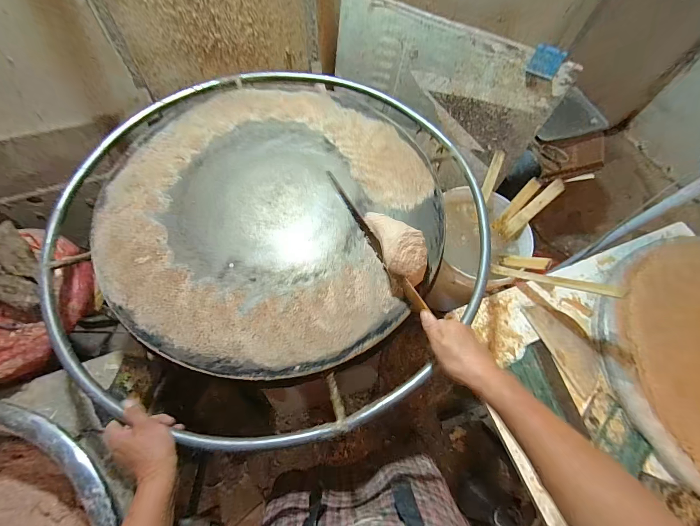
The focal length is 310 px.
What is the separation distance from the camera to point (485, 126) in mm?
889

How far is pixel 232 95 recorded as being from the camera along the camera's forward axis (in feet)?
2.306

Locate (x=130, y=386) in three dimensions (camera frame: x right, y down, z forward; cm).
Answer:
(-44.5, 24.9, 62.8)

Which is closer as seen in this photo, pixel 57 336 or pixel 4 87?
pixel 57 336

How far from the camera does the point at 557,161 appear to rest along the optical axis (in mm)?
1074

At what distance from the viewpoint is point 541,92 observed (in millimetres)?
771

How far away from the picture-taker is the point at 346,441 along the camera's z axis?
3.978 feet

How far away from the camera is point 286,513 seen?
0.540m

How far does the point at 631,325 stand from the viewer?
685 mm

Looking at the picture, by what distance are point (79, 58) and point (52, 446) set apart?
2.763 ft

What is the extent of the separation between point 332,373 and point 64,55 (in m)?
0.949

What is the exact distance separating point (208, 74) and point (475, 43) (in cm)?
69.9

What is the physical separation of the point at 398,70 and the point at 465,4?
0.371 metres

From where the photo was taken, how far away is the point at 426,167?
2.135ft

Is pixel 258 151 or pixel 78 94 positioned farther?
pixel 78 94

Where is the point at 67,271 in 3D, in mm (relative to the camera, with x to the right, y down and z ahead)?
(-594, 18, 653)

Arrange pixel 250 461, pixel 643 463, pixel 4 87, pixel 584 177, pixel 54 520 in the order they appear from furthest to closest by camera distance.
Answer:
pixel 584 177 → pixel 250 461 → pixel 4 87 → pixel 643 463 → pixel 54 520

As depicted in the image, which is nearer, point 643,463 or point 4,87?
point 643,463

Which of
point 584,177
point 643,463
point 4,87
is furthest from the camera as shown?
point 584,177

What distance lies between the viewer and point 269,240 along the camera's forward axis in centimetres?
55.7

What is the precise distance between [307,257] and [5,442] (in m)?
0.595

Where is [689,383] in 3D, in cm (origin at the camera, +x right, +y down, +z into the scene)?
(73.0, 25.9, 66.8)

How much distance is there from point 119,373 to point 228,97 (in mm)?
635
